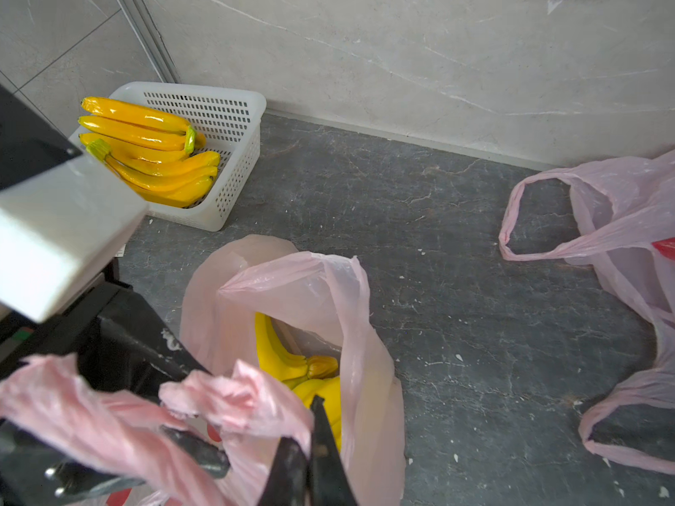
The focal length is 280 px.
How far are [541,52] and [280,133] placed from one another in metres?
0.44

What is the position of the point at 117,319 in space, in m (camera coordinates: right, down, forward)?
(-0.101, 0.029, 0.121)

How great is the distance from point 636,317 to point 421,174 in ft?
1.09

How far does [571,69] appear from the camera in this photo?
0.42 meters

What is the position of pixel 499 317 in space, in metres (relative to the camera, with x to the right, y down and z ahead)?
(0.215, 0.081, 0.402)

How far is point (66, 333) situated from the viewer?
10.7 centimetres

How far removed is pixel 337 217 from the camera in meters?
0.49

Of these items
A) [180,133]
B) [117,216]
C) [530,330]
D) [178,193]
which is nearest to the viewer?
[117,216]

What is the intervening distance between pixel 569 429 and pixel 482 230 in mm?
249

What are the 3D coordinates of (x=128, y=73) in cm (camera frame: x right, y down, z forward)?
(-47.7, -38.1, 60.1)

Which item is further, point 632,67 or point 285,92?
point 285,92

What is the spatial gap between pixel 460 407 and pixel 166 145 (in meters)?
0.62

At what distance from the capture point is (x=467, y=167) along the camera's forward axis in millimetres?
522

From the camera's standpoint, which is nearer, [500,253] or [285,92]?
[500,253]

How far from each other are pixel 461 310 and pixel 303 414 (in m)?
0.38

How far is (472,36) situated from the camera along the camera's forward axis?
1.408 feet

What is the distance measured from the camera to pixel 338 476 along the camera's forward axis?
0.06 meters

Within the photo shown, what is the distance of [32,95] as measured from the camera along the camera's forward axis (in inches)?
18.12

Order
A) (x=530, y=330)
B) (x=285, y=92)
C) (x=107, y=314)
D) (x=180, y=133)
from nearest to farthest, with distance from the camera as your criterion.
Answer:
1. (x=107, y=314)
2. (x=530, y=330)
3. (x=180, y=133)
4. (x=285, y=92)

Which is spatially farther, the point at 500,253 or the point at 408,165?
the point at 408,165

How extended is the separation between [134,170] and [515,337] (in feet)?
2.17

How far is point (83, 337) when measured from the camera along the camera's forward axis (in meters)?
0.11

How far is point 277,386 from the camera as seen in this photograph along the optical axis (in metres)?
0.08
